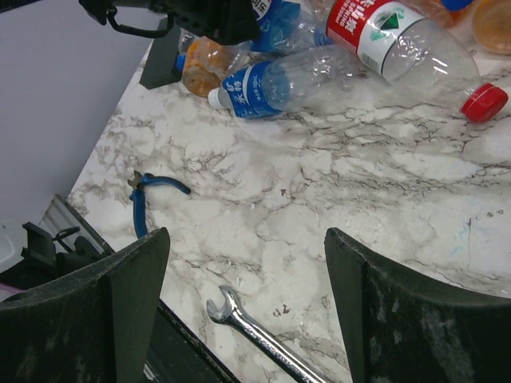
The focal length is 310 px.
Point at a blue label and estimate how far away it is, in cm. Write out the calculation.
Position in the image: (243, 87)
Endpoints: (246, 68), (254, 117)
Apparent size = √((254 − 246)² + (117 − 68)²) = 50 px
Physical size ≈ 6.5 cm
Depth = focal length × physical size / apparent size = 310 × 6.5 / 50 = 40.3 cm
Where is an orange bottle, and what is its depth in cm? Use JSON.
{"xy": [197, 80], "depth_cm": 48.0}
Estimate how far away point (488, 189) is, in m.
0.269
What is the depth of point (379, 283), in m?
0.083
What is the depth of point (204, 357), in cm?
37.1
